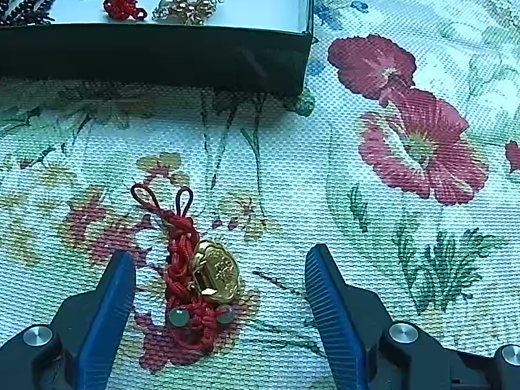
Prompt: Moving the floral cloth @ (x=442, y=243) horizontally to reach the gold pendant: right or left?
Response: Left

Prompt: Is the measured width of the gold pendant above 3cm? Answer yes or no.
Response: No

